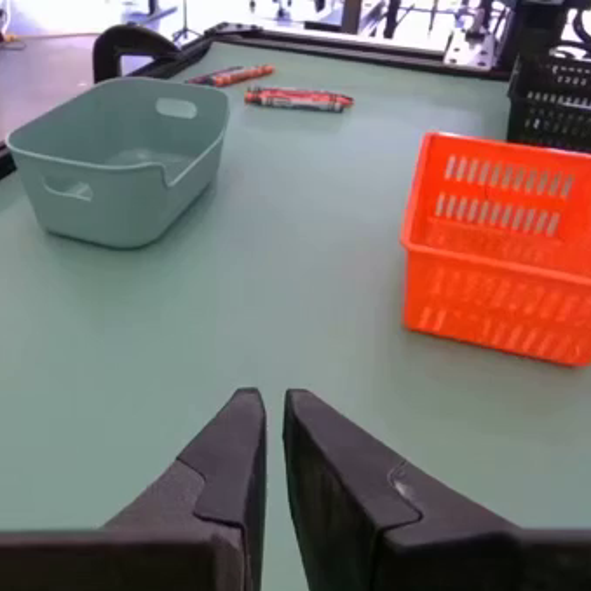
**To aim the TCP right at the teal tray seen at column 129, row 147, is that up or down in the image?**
up

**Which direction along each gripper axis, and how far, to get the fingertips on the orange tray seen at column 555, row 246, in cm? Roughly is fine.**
right: 21 cm, down: 3 cm, forward: 27 cm

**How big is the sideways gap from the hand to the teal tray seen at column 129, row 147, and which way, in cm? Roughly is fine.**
left: 9 cm

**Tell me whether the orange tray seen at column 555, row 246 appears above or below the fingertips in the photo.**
above

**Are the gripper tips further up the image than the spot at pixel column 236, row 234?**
no

